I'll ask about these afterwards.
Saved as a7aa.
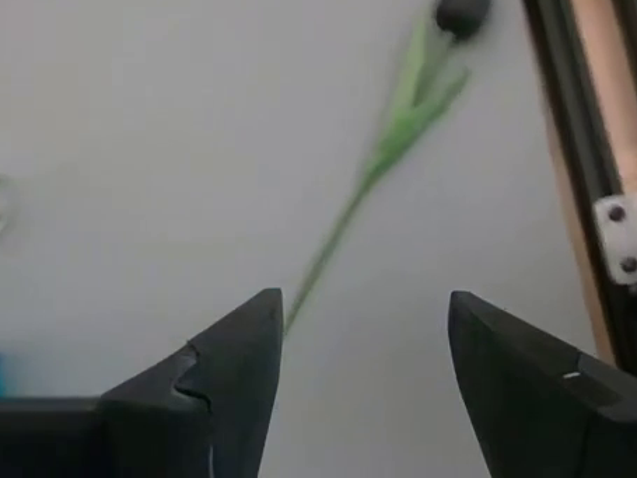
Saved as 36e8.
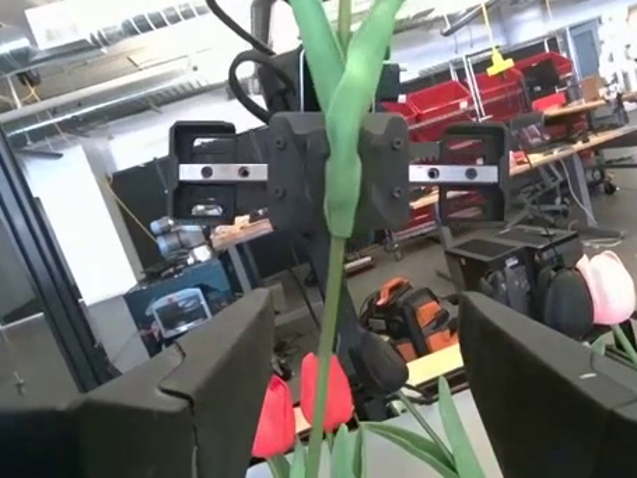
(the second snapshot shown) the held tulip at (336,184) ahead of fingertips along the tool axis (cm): 6
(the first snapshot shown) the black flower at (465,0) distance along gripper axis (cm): 21
